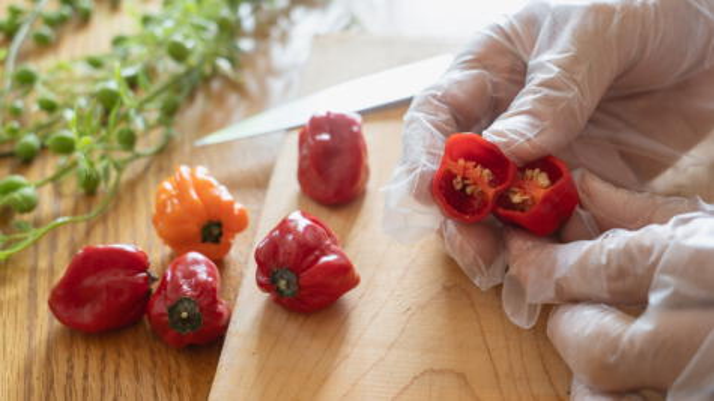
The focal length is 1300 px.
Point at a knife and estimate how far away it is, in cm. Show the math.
Location: (338, 99)
Opposite edges: (197, 144), (453, 57)
Size in pixels = sqrt((453 - 197)**2 + (144 - 57)**2) = 270 px
Actual size ~ 13.3 cm
Depth = focal length * actual size / size in pixels = 1300 * 13.3 / 270 = 64.0 cm
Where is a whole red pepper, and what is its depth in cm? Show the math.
Location: (304, 265)
Opposite edges: (268, 235), (341, 295)
Size in pixels = sqrt((341 - 268)**2 + (295 - 235)**2) = 94 px
Actual size ~ 3.9 cm
Depth = focal length * actual size / size in pixels = 1300 * 3.9 / 94 = 53.9 cm
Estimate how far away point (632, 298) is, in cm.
49.2
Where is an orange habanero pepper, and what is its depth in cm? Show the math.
Location: (197, 214)
Opposite edges: (161, 182), (230, 244)
Size in pixels = sqrt((230 - 161)**2 + (244 - 182)**2) = 93 px
Actual size ~ 4.1 cm
Depth = focal length * actual size / size in pixels = 1300 * 4.1 / 93 = 57.3 cm
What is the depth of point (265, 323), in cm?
53.9
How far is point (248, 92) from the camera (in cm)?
69.6
